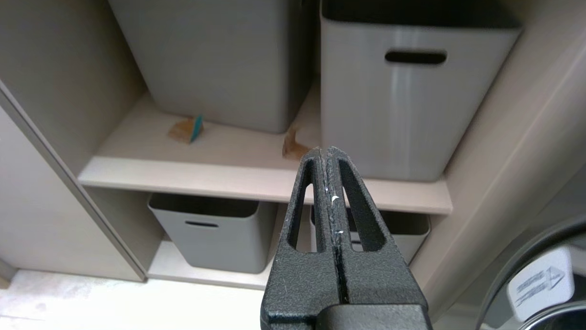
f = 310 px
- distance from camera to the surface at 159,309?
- 85.9 centimetres
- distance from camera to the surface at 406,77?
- 41.8 centimetres
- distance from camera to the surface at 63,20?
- 54.9 centimetres
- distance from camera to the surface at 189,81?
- 63.4 centimetres
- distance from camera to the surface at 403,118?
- 47.1 centimetres
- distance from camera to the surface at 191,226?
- 72.1 centimetres
